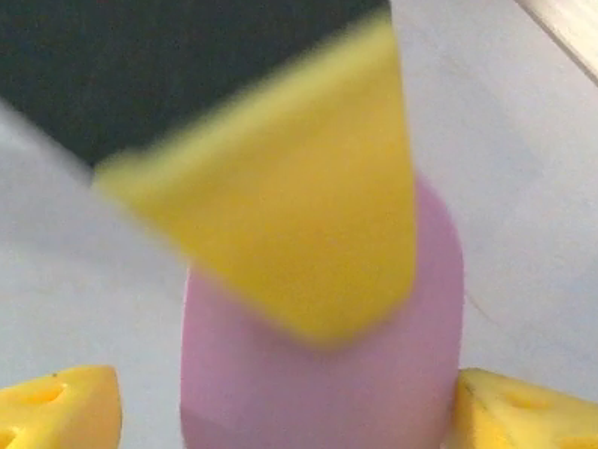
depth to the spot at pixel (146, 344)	33 centimetres
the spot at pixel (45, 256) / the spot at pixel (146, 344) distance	9 centimetres
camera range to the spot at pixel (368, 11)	6 centimetres
